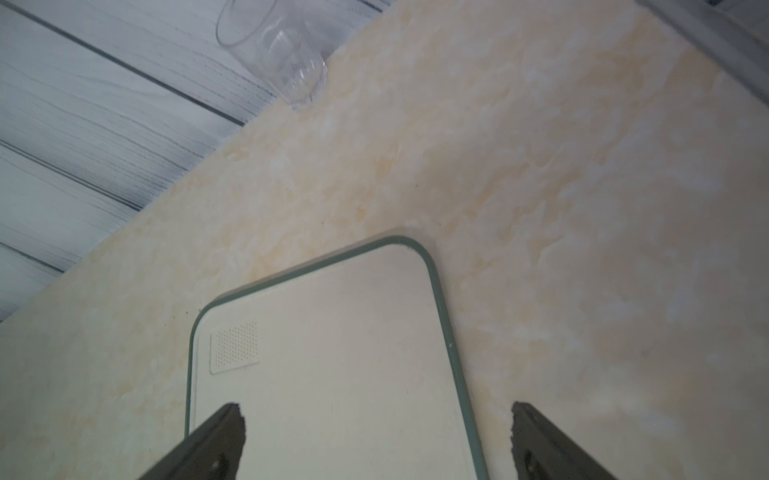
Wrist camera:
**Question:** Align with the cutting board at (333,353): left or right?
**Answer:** Left!

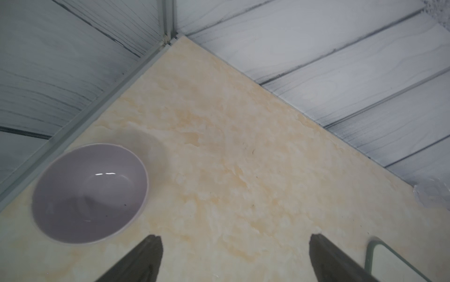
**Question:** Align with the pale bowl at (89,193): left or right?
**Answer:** Left!

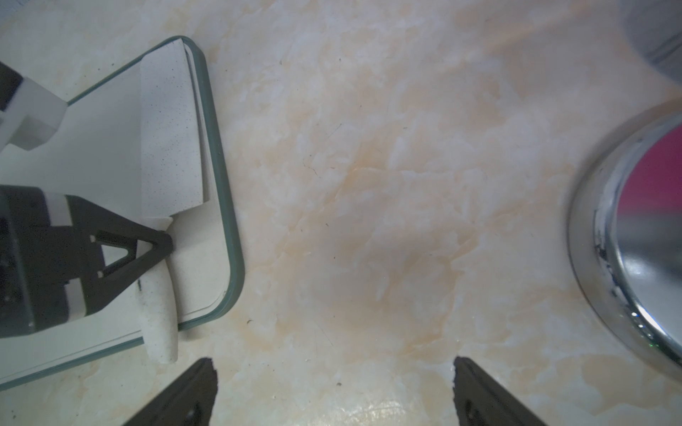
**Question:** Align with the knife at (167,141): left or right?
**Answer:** Left!

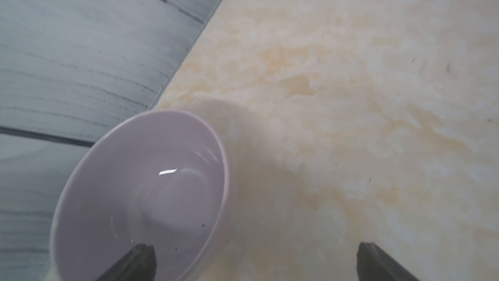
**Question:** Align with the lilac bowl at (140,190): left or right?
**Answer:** Left!

